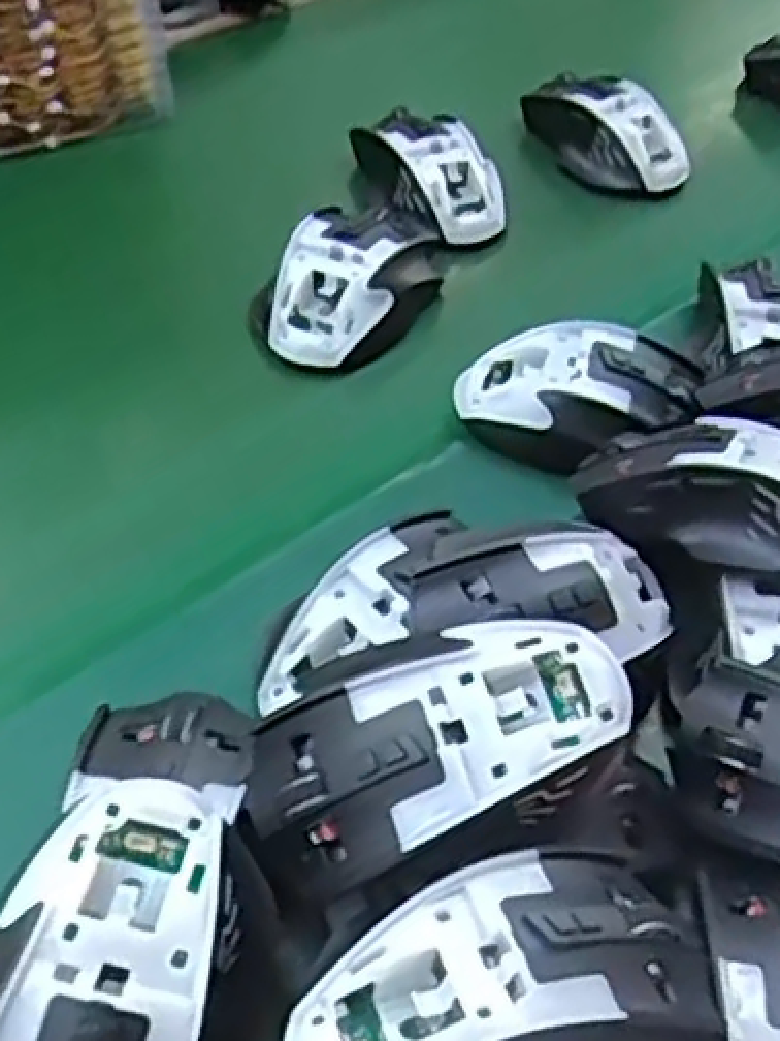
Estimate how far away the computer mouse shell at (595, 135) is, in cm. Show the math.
Edges: (529, 133), (680, 134)
True span ≈ 9.3 cm
Apparent span = √((680 − 529)² + (134 − 133)²) = 151 px
Focal length ≈ 1180 px
Depth = focal length × true span ÷ apparent span = 1180 × 9.3 ÷ 151 = 72.7 cm
